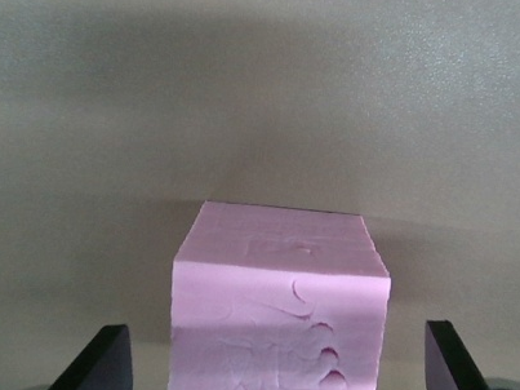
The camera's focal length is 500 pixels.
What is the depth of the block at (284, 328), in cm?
13.8
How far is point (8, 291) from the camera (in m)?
0.20
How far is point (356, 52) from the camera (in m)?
0.19
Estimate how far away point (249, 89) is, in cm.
18.8
